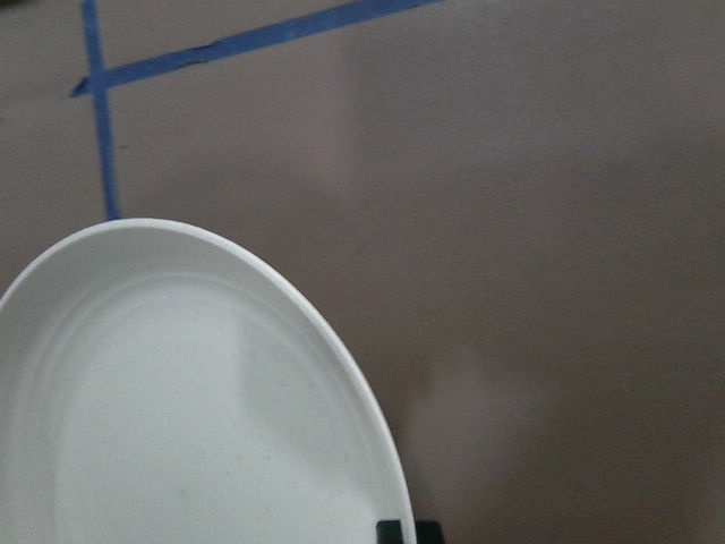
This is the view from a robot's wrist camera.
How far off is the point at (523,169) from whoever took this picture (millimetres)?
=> The distance between the lens and the point at (523,169) is 227 mm.
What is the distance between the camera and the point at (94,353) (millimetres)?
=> Along the camera's viewing axis, the point at (94,353) is 216 mm out.
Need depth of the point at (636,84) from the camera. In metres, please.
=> The z-distance from the camera to the point at (636,84) is 0.215 m.
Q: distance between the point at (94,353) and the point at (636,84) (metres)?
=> The point at (94,353) and the point at (636,84) sit about 0.249 m from each other.
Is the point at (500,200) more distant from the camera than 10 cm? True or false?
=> True.
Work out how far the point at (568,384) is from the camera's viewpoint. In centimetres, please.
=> From the lens, the point at (568,384) is about 22.4 cm away.
